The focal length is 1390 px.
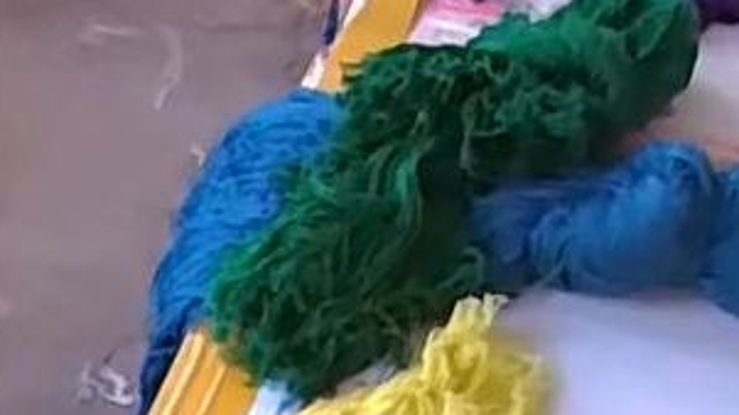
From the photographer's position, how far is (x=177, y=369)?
0.702 metres

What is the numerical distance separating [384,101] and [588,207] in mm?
121

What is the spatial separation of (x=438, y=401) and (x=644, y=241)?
0.147 metres

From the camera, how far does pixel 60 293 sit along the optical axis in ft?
5.570

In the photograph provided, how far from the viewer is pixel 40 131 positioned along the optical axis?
1.961 meters

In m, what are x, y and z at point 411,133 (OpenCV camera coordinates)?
(0.022, -0.038, 0.731)

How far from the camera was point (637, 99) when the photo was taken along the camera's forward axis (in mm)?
804

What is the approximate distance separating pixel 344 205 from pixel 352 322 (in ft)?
0.195

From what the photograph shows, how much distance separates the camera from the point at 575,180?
73.3 centimetres

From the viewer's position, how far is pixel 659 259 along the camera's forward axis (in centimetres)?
72.7

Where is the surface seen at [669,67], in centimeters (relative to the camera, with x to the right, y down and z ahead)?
(17.5, -8.2, 82.6)

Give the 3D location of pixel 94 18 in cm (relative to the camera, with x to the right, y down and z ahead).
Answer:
(-41.1, -28.2, 207.5)

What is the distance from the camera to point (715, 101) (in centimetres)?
90.9

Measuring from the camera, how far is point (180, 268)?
732 millimetres

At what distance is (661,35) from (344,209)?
0.248 meters

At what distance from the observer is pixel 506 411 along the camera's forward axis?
67.1 cm

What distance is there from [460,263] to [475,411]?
90mm

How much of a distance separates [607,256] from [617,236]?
13 mm
